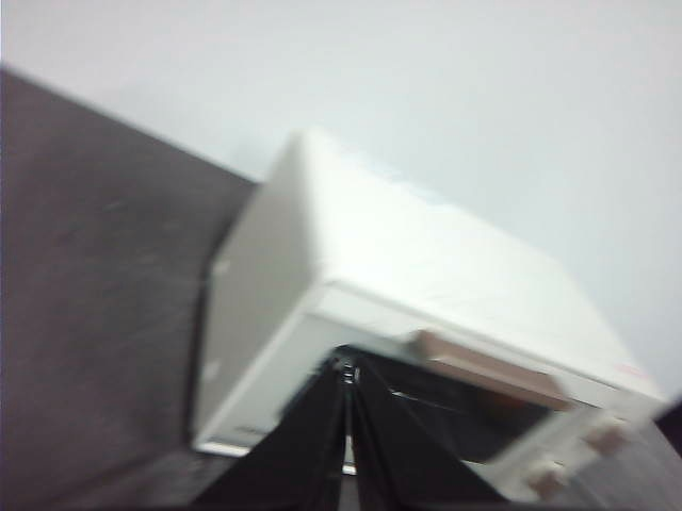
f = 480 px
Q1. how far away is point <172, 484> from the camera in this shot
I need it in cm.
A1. Depth: 34.7cm.

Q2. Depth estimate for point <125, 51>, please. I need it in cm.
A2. About 62.3cm from the camera.

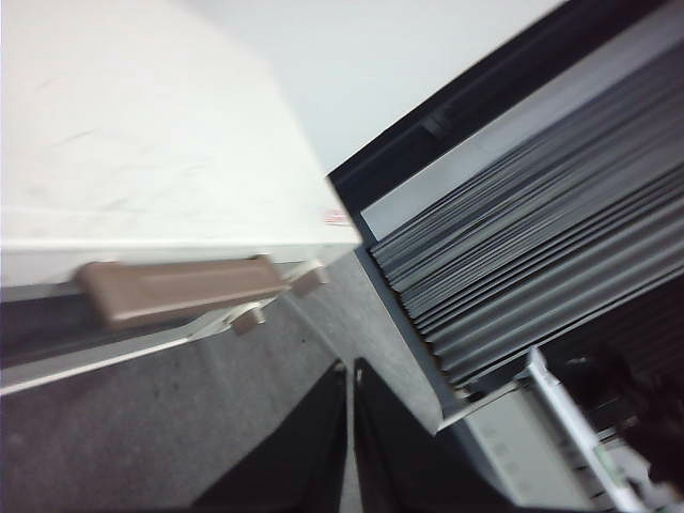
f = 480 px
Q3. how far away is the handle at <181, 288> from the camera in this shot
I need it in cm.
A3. Depth: 22.5cm.

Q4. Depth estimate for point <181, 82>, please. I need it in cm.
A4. About 30.3cm from the camera.

